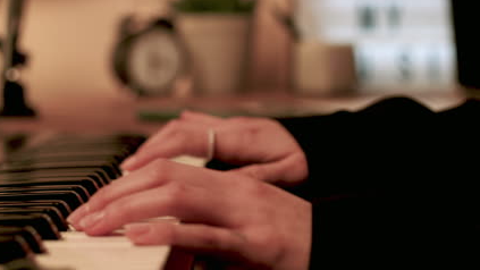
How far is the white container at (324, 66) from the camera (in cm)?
179.0
